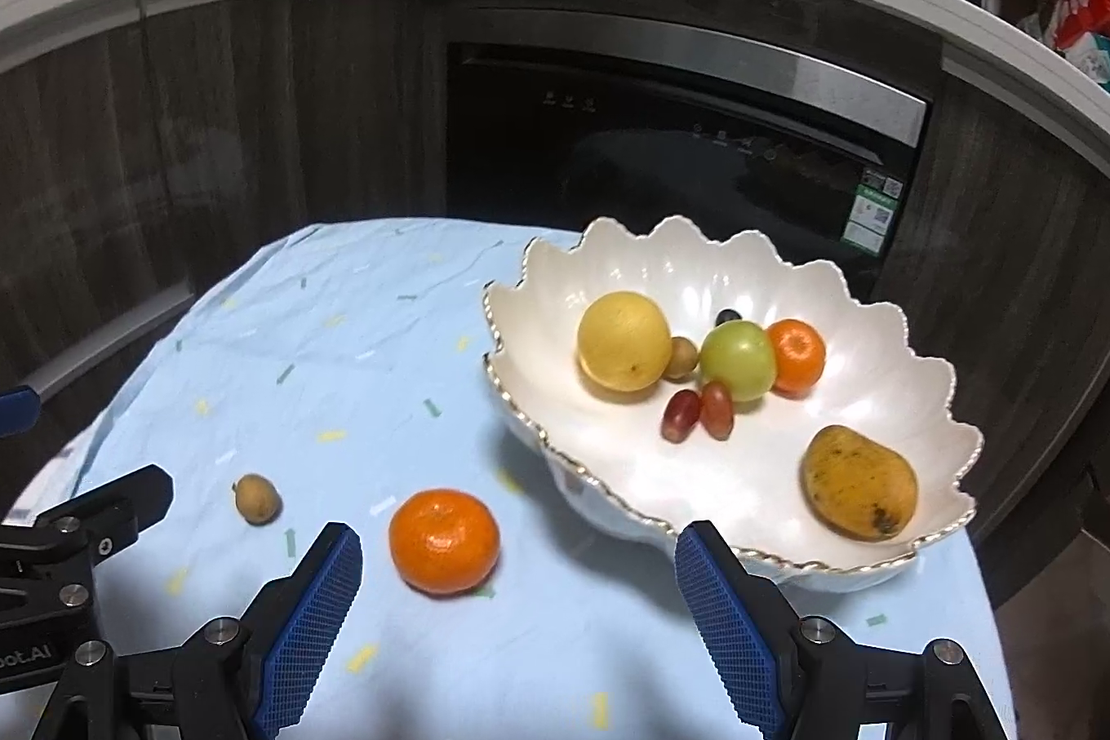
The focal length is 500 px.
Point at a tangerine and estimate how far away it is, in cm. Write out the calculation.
Position in the image: (444, 538)
Edge pixels: (389, 542), (499, 542)
Span in pixels = 499 − 389 = 110 px
Actual span ≈ 4.4 cm
Depth = focal length × actual span / span in pixels = 500 × 4.4 / 110 = 20.0 cm
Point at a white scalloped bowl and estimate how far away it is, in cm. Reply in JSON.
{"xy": [639, 487], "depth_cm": 23.8}
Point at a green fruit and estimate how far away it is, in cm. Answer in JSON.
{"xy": [739, 358], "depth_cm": 26.4}
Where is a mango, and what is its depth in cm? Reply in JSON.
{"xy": [861, 487], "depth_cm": 19.5}
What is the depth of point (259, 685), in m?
0.062
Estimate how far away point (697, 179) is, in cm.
49.5
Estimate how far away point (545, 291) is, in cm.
29.8
